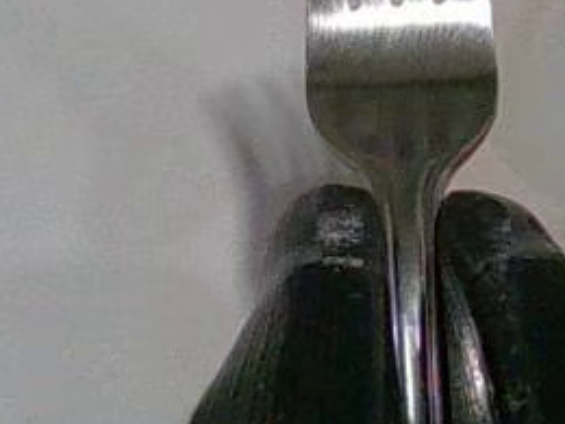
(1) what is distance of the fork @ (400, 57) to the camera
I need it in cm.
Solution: 11.6 centimetres
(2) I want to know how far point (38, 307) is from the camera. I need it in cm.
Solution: 14.4 centimetres
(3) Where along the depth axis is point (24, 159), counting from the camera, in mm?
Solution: 165 millimetres
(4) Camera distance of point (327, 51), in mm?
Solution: 118 millimetres
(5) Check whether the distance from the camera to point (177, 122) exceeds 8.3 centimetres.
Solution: yep
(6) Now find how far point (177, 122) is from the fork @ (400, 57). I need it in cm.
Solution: 5.5 centimetres
